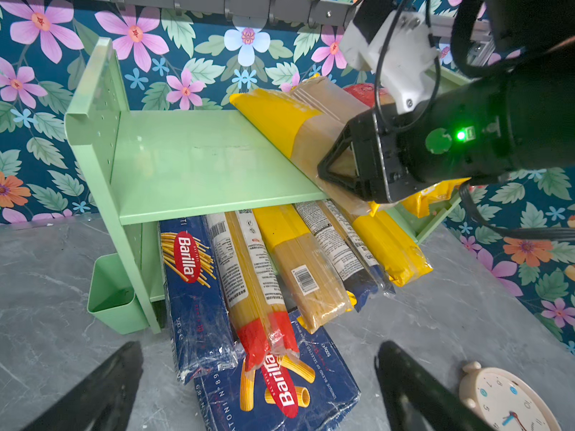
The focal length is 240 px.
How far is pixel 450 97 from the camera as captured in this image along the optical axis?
159mm

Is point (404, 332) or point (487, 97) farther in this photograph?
point (404, 332)

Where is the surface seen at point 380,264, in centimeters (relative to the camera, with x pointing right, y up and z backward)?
(14.9, -7.5, -41.2)

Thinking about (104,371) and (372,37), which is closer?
(104,371)

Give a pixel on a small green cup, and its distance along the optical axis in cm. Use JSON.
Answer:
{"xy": [113, 295], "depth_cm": 37.4}

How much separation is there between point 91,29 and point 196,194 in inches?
13.52

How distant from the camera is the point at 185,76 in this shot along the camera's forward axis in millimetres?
444

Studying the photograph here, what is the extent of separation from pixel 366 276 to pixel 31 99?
608 mm

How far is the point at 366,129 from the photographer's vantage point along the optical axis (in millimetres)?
181

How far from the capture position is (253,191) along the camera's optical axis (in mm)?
262

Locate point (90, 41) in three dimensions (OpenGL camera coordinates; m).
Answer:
(-0.313, 0.260, -0.352)

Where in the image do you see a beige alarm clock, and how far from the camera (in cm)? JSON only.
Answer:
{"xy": [505, 399], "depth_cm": 43.2}

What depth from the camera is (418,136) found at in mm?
173

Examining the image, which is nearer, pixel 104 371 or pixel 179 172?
pixel 104 371

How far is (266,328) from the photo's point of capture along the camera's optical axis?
0.282m

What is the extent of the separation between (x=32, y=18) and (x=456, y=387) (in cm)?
87.1

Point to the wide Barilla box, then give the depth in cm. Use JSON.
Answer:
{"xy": [277, 392], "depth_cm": 32.8}

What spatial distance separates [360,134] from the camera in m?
0.186

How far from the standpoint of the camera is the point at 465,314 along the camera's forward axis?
56.2 centimetres

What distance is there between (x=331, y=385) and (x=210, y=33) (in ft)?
1.870

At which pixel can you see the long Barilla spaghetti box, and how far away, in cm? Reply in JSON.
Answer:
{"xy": [195, 291], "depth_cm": 28.3}
